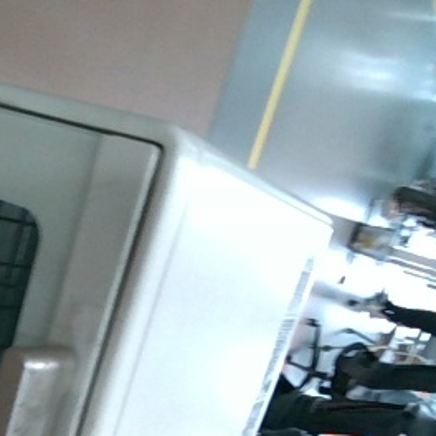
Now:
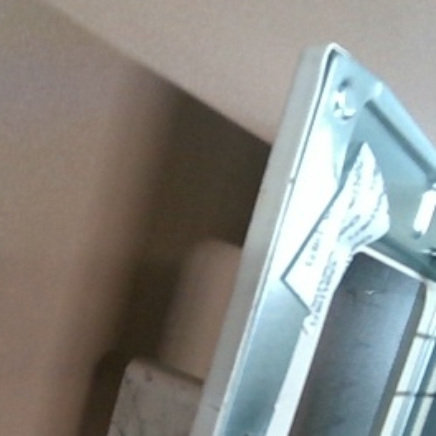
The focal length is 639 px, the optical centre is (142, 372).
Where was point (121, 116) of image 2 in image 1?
out of view
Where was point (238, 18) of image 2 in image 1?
out of view
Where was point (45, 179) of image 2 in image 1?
out of view
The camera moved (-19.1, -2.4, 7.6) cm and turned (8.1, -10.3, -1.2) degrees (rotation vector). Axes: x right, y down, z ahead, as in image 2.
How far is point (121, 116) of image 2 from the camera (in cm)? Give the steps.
Same point in image 1: out of view, so can't triangulate
Estimated depth: about 15.4 cm
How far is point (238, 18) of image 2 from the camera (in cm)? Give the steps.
Same point in image 1: out of view, so can't triangulate
Estimated depth: about 17.3 cm
